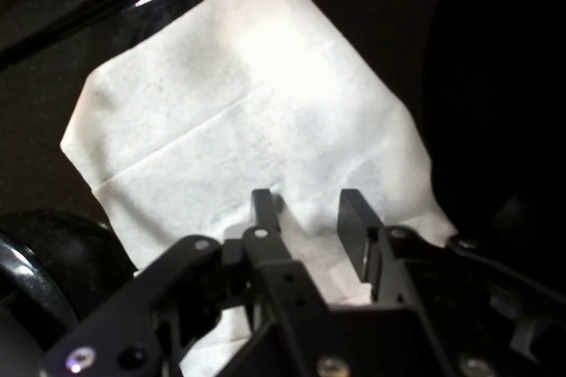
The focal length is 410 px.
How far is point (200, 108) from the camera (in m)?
0.182
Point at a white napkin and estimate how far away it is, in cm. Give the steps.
Location: (244, 104)
Edges: (128, 252), (380, 80)
Apparent size = sqrt((380 - 128)^2 + (252 - 80)^2) = 305 px
True size ≈ 13.5 cm
Depth = focal length * true size / apparent size = 410 * 13.5 / 305 = 18.1 cm
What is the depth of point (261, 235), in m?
0.125
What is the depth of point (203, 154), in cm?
18.3
